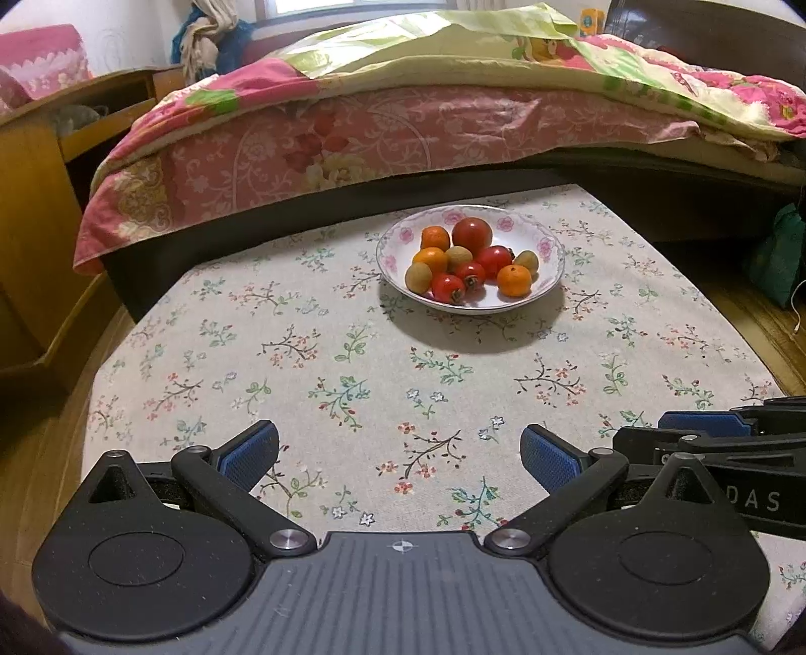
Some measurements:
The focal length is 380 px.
Depth-wise, of the floral cloth at (401,408) and the large tomato at (471,233), the nearer is the floral cloth.
The breadth of the large tomato at (471,233) is about 4.0 cm.
Of the plate at (519,233) and the small round tan fruit at (418,276), the lower depth value goes to the small round tan fruit.
